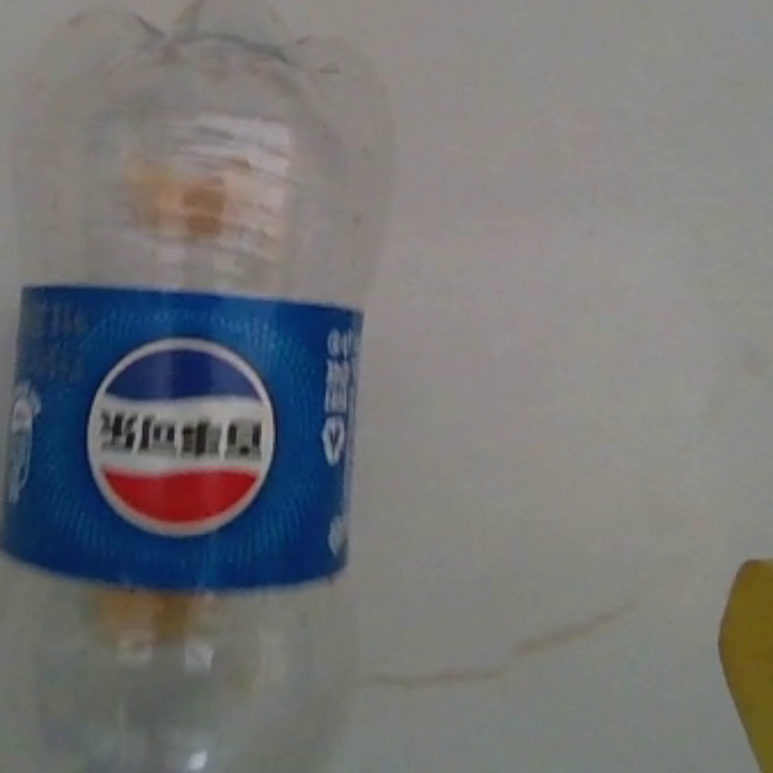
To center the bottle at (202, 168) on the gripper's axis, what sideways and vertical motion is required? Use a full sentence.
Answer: In the gripper frame, pointing the fingers straight at the bottle at (202, 168) calls for a shift of 9mm left and 30mm up.
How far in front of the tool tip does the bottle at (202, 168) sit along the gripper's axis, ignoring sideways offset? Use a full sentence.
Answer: Moving straight along its axis, the tool tip reaches the level of the bottle at (202, 168) after 53mm.
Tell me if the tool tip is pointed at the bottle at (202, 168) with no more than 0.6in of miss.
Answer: no
